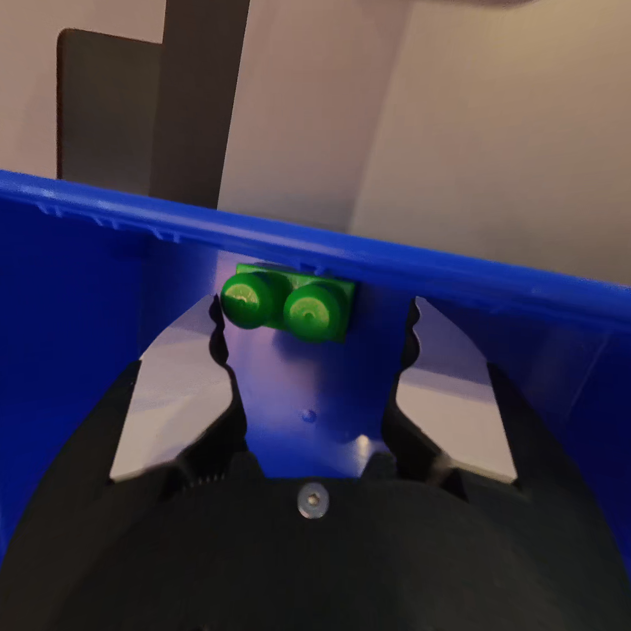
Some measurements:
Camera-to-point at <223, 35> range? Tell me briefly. Depth: 13.7 cm.
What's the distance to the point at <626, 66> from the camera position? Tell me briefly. Close to 10.6 cm.
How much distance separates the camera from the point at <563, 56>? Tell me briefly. Around 10.9 cm.
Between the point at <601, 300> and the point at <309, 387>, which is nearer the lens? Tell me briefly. The point at <601, 300> is nearer the lens.
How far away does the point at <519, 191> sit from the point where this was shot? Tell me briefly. The point at <519, 191> sits about 12.3 cm away.
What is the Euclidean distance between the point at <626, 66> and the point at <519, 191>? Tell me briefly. I get 5.4 cm.
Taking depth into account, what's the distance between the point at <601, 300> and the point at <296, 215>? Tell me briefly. They're about 13.1 cm apart.
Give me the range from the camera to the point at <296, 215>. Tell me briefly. 14.8 cm from the camera.
